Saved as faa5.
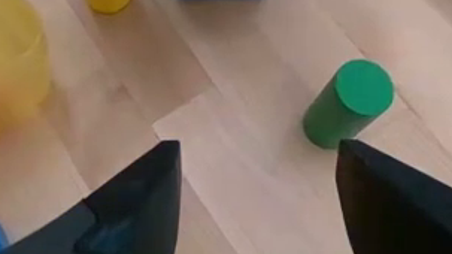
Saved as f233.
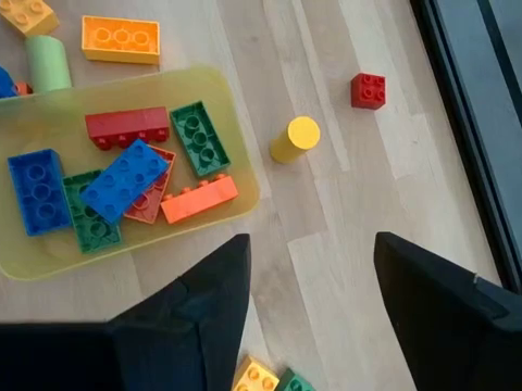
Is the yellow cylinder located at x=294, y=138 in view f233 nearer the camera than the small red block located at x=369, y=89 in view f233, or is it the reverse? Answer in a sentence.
Pretty sure it's the yellow cylinder.
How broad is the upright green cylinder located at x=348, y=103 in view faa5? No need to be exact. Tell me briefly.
Just about 29 millimeters.
